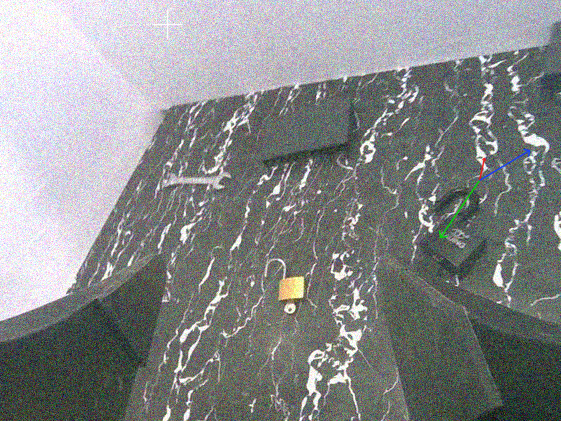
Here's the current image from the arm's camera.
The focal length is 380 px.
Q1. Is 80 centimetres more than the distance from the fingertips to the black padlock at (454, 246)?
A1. yes

